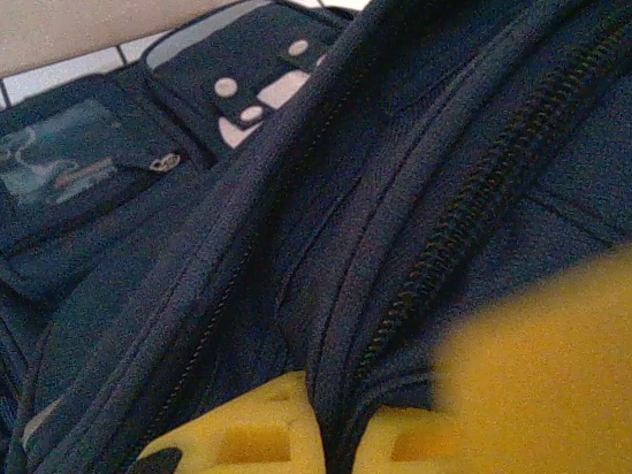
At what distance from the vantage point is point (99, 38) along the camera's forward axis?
0.397 metres

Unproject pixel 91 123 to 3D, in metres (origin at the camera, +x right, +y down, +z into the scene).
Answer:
(-0.154, -0.078, 0.311)

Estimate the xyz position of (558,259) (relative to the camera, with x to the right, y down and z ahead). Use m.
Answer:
(0.038, 0.003, 0.070)

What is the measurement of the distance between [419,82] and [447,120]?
0.019m

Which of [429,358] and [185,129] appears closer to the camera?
[429,358]

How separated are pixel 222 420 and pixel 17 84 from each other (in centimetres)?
42.1

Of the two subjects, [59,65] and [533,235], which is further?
[59,65]

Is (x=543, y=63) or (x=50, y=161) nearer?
(x=543, y=63)

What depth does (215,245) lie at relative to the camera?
3.32 inches

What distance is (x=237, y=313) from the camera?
8.8 centimetres

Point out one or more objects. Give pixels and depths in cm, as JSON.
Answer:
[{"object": "zip", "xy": [470, 197], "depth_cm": 7.0}]

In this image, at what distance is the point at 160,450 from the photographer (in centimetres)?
6.4

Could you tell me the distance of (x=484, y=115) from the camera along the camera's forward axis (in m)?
0.075

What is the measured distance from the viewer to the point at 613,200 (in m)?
0.069

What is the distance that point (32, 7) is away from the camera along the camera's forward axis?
0.349 meters

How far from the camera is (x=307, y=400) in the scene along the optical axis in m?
0.078

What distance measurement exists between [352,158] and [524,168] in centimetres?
3.1

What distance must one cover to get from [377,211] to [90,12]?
403 mm
